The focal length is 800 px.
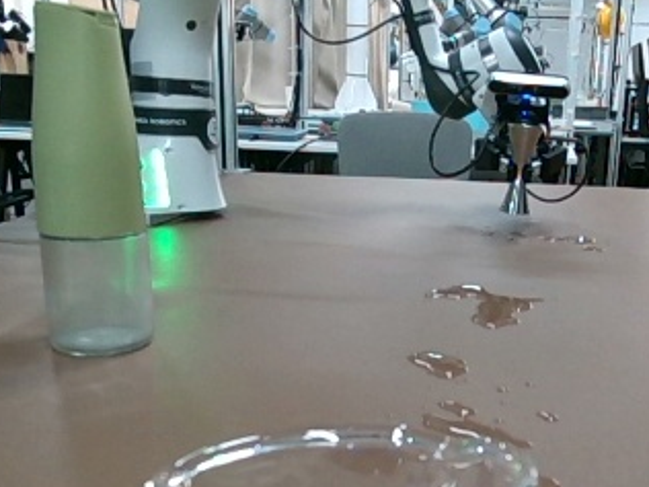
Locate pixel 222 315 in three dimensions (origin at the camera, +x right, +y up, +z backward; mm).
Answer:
(-84, -62, -686)

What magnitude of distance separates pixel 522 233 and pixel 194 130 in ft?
1.55

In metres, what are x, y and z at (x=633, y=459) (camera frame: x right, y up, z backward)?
(0.166, -0.116, -0.402)

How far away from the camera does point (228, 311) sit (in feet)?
2.28

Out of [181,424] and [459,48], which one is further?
[459,48]

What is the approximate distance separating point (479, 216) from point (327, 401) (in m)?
0.79

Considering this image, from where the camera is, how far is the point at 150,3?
107.5 centimetres

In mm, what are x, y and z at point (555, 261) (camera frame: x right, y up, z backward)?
(268, -21, -900)

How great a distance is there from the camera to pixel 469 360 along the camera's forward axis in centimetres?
56.6

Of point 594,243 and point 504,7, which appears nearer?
point 594,243

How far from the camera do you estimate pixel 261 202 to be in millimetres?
1357

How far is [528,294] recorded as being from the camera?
2.455ft

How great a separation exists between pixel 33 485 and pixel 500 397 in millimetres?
270

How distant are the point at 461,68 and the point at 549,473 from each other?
855mm

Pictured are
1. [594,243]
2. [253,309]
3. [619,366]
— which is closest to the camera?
[619,366]

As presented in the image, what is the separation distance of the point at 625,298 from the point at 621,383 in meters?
0.25

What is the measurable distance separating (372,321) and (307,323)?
5.4cm

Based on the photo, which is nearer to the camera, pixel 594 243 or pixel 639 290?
pixel 639 290

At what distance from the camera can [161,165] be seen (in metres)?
1.12

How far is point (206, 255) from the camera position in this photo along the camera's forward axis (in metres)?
0.93

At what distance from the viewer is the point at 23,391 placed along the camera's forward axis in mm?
516

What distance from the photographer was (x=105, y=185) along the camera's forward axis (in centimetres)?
56.3

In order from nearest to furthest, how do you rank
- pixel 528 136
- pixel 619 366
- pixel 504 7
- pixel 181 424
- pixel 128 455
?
pixel 128 455
pixel 181 424
pixel 619 366
pixel 528 136
pixel 504 7
